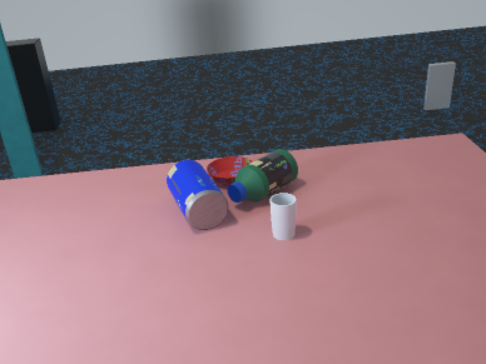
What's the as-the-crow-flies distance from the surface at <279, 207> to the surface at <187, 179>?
15.7 centimeters
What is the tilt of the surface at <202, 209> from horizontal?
90°
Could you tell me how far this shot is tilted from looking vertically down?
62°
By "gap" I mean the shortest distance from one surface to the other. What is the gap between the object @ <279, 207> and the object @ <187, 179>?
6.8 centimeters
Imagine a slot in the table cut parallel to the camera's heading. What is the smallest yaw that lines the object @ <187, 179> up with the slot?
19°
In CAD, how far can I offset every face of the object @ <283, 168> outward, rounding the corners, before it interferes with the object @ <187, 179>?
1.4 centimeters
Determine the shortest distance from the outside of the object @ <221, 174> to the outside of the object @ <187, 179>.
1.3 centimeters
